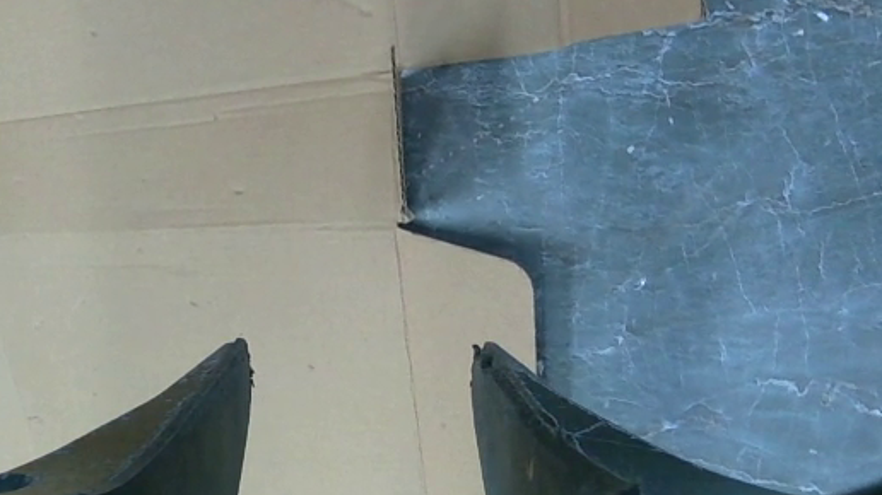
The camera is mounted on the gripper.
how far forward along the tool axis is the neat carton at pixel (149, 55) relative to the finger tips About 187 millimeters
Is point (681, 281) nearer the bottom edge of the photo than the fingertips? No
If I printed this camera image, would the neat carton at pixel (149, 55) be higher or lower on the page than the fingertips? Higher
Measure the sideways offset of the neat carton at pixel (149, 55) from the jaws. 95 millimeters to the left
